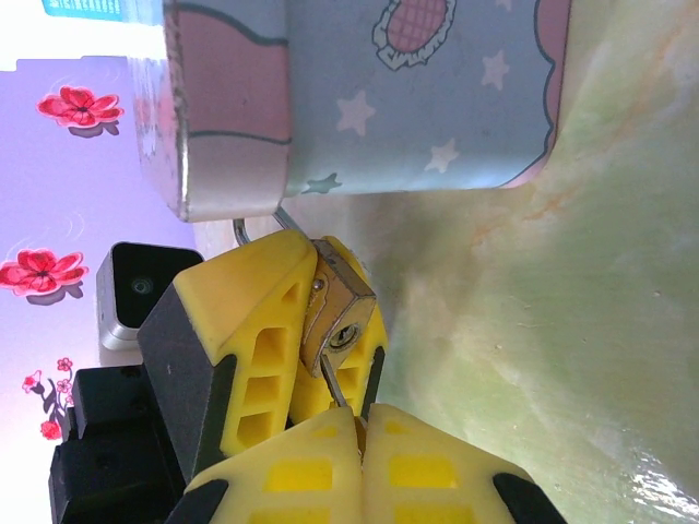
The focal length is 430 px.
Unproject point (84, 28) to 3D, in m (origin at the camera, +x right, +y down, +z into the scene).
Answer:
(-0.191, -0.167, 0.299)

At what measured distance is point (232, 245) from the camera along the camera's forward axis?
411 mm

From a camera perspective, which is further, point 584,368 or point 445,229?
point 445,229

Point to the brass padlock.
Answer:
(341,311)

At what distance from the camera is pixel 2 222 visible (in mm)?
635

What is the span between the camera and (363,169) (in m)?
0.074

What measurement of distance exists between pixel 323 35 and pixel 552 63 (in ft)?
0.161

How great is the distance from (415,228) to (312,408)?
6.5 centimetres

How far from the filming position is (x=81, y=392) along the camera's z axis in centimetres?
13.5

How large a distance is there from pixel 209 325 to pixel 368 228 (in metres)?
0.079

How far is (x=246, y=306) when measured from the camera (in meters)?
0.106

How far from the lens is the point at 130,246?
18.4 cm

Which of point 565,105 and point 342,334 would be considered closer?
point 565,105

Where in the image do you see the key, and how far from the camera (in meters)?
(333,383), 0.113 meters

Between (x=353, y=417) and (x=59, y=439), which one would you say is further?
(x=59, y=439)

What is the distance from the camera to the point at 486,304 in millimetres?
113

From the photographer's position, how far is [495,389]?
0.114 metres

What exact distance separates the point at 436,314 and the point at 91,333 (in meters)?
0.690

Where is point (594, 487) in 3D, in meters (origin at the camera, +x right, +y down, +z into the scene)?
(0.052, 0.048, 0.091)
